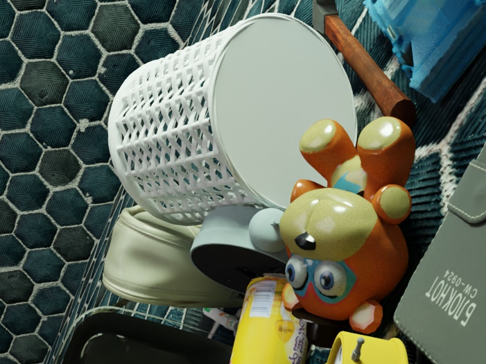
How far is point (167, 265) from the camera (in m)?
0.707
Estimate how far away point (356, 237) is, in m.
0.440
